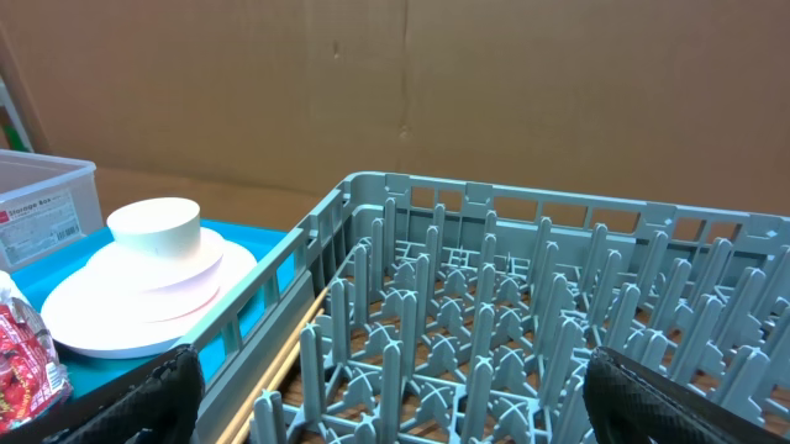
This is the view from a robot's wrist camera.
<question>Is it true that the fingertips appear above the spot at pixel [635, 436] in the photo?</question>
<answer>Yes.</answer>
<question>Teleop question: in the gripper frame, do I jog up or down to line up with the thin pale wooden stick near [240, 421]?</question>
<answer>You'd move down.</answer>
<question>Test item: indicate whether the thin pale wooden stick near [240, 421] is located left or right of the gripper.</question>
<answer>Should be left.</answer>
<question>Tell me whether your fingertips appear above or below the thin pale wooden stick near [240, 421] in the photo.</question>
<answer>In the photo, the fingertips are above the thin pale wooden stick near [240, 421].</answer>
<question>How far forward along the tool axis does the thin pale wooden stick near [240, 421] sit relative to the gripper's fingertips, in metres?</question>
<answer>Around 0.104 m to go.</answer>
